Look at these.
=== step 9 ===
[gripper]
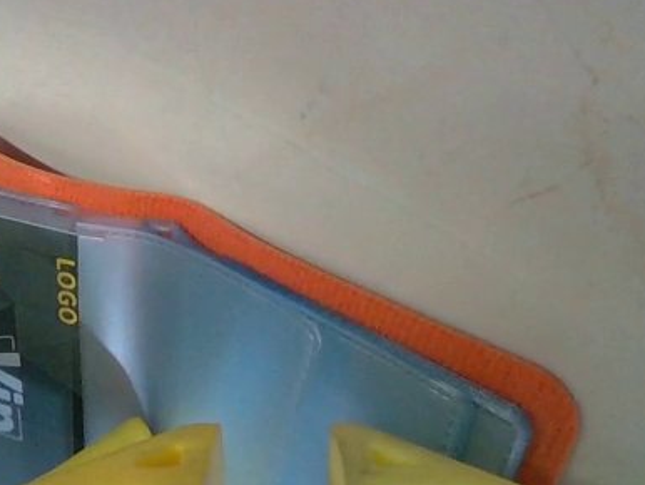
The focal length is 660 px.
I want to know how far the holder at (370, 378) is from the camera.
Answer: About 0.101 meters
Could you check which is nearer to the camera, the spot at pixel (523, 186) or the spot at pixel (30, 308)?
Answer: The spot at pixel (523, 186)
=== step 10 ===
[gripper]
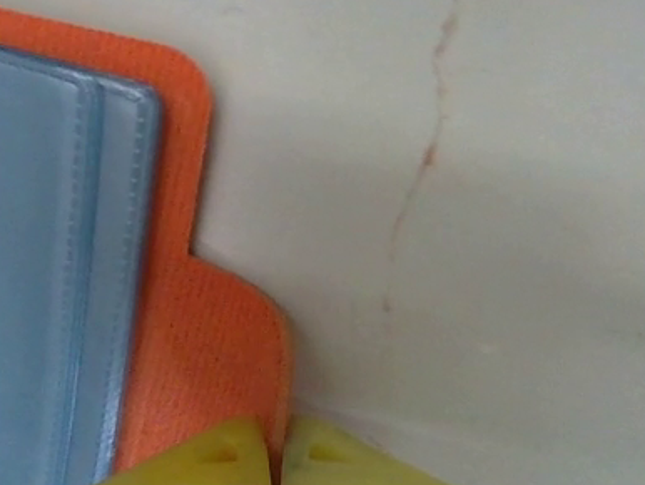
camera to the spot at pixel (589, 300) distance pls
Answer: About 0.094 meters
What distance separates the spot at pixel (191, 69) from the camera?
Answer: About 0.087 meters
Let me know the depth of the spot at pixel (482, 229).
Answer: About 0.092 meters
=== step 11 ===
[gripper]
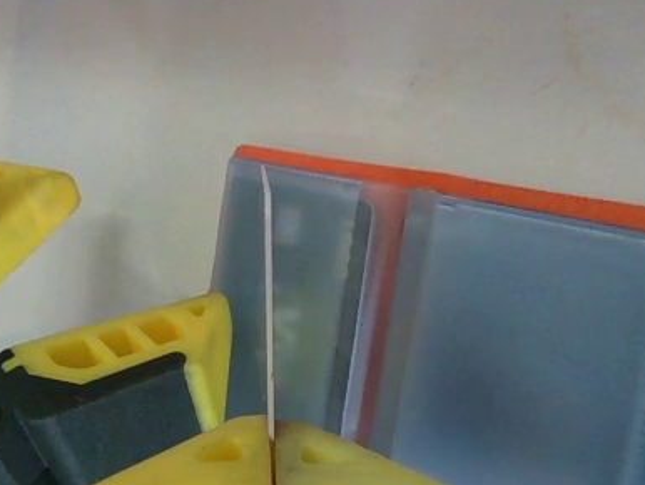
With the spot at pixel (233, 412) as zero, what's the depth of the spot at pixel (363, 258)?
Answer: About -0.043 meters
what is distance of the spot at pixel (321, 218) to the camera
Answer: About 0.190 meters
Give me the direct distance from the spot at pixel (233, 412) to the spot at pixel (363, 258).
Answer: About 0.080 meters
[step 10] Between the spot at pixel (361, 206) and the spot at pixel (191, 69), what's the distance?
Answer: About 0.030 meters
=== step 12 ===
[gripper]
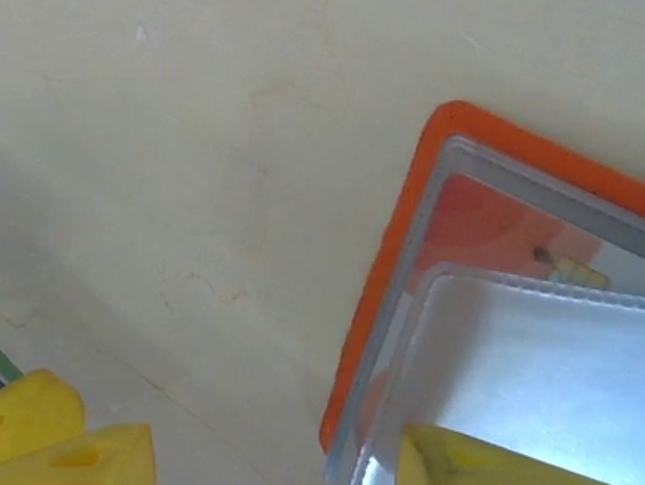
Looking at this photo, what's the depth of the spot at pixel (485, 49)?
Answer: About 0.119 meters
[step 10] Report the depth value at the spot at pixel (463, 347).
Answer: About 0.099 meters
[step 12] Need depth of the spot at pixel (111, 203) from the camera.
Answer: About 0.197 meters
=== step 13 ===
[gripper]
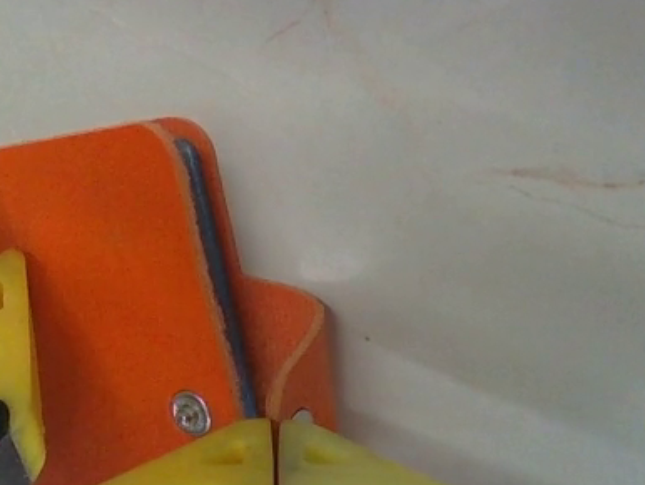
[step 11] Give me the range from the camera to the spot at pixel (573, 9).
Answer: About 0.143 meters
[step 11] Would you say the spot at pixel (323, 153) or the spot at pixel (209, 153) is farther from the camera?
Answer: The spot at pixel (209, 153)
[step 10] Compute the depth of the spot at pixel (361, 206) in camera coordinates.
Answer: About 0.093 meters
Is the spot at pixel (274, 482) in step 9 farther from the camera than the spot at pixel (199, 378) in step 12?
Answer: No
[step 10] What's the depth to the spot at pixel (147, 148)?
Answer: About 0.089 meters
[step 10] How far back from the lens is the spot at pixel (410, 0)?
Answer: About 0.082 meters
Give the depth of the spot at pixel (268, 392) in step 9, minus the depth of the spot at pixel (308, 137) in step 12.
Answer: -0.033 meters
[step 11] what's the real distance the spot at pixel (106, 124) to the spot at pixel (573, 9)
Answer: About 0.202 meters
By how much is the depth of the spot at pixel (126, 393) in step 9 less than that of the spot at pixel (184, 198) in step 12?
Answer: 0.045 meters
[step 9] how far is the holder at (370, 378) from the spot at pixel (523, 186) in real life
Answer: About 0.037 meters
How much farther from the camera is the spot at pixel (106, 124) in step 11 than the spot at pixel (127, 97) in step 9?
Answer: 0.161 meters
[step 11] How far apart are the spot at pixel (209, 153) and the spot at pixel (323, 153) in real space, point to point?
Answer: About 0.054 meters
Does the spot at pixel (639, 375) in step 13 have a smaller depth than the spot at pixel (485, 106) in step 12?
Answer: Yes
